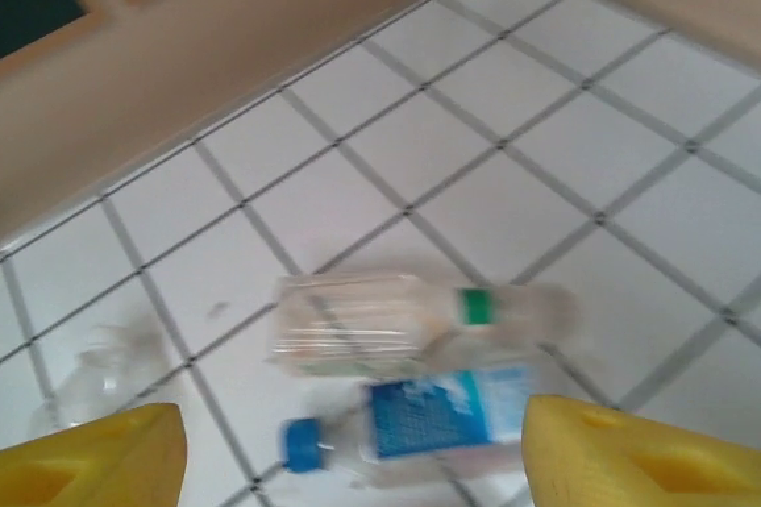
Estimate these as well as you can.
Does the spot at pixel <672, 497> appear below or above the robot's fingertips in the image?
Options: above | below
below
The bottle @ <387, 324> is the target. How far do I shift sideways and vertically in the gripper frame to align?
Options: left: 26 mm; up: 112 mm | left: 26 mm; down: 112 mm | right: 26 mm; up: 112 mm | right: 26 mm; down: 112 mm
right: 26 mm; down: 112 mm
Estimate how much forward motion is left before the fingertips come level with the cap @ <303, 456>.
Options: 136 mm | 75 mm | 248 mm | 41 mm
136 mm
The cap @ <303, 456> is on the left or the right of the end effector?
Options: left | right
left
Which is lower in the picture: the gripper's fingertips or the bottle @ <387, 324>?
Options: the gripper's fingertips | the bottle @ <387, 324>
the gripper's fingertips
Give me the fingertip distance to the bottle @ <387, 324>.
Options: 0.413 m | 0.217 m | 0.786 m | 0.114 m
0.217 m
